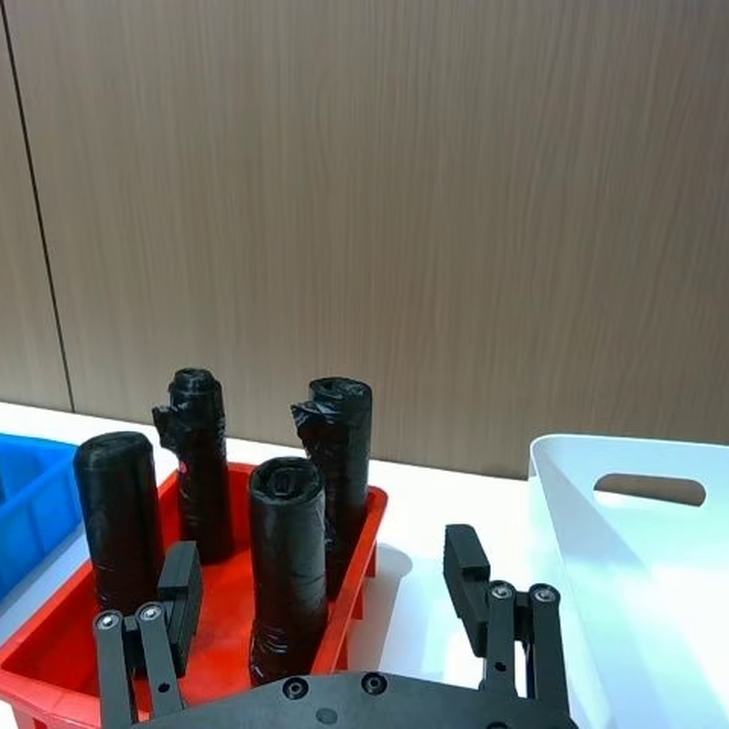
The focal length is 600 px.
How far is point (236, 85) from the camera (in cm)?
56.3
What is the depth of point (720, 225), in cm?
48.0
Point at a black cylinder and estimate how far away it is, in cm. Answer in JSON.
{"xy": [286, 485], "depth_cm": 31.8}
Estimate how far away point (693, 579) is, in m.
0.458
